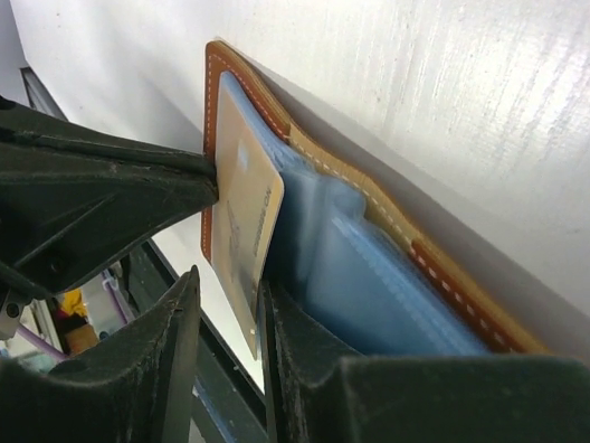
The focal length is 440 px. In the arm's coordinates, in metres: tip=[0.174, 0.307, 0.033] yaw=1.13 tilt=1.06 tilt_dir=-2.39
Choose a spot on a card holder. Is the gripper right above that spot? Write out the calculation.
Card holder: at (503, 333)
Where the gripper would land: (243, 276)
Gap right in the picture ~ 0.080 m
Gap up in the picture ~ 0.035 m, ignoring height (the point only appears below the landing spot because of the viewpoint)
Picture right, in the arm's axes = (cos(yaw), sin(yaw)) = (cos(1.13), sin(1.13)) = (0.427, 0.904)
Picture up, in the arm's axes = (-sin(yaw), cos(yaw)) = (-0.904, 0.427)
Move = gap right * picture right + gap up * picture up = 0.080 * (0.427, 0.904) + 0.035 * (-0.904, 0.427) = (0.003, 0.087) m
New position = tip + move = (0.174, 0.307) + (0.003, 0.087) = (0.177, 0.394) m
Length of the move = sqrt(0.003**2 + 0.087**2) = 0.087 m
Lined up (within 0.02 m)? 0.087 >= 0.02, so no
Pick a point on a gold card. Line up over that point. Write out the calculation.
Gold card: at (245, 215)
Where the gripper would land: (243, 276)
Gap right in the picture ~ 0.001 m
Gap up in the picture ~ 0.024 m
Picture right, in the arm's axes = (cos(yaw), sin(yaw)) = (cos(1.13), sin(1.13)) = (0.427, 0.904)
Picture up, in the arm's axes = (-sin(yaw), cos(yaw)) = (-0.904, 0.427)
Move = gap right * picture right + gap up * picture up = 0.001 * (0.427, 0.904) + 0.024 * (-0.904, 0.427) = (-0.021, 0.011) m
New position = tip + move = (0.174, 0.307) + (-0.021, 0.011) = (0.153, 0.318) m
Length of the move = sqrt((-0.021)**2 + 0.011**2) = 0.024 m
Lined up before the move (within 0.02 m)? 0.024 >= 0.02, so no
